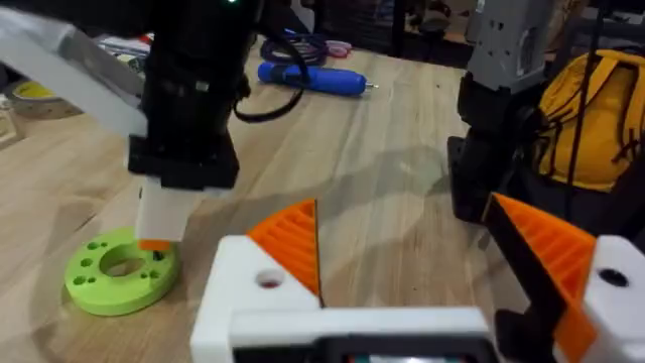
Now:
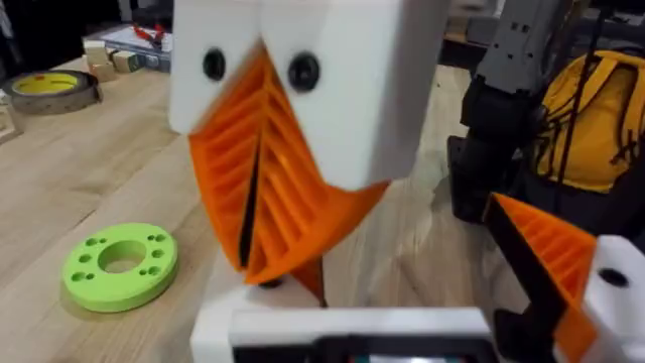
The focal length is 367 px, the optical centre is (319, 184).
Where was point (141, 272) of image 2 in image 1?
[142, 276]
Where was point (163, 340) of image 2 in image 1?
[165, 343]
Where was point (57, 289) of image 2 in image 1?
[59, 293]
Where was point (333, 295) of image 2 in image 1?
[331, 296]
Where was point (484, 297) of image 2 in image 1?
[485, 297]
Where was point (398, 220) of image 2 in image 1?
[399, 220]
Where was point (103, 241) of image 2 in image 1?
[104, 245]
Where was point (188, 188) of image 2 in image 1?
hidden
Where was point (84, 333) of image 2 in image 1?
[86, 336]
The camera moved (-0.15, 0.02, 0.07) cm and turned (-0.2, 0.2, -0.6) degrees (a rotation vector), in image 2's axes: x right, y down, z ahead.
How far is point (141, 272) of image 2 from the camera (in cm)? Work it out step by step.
In image 1: (142, 276)
Lens distortion: small
Corrected for the turn = (142, 276) rotated by (0.2, -0.2, 0.6) degrees = (140, 273)
Parallax in x = 140 - 141 = -1 px, too small to triangulate
Depth by eye ≈ 30.8 cm
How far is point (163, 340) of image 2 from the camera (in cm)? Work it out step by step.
In image 1: (165, 343)
Lens distortion: small
Corrected for the turn = (165, 343) rotated by (0.2, -0.2, 0.6) degrees = (162, 340)
Parallax in x = 162 - 163 = -1 px, too small to triangulate
Depth by eye ≈ 28.2 cm
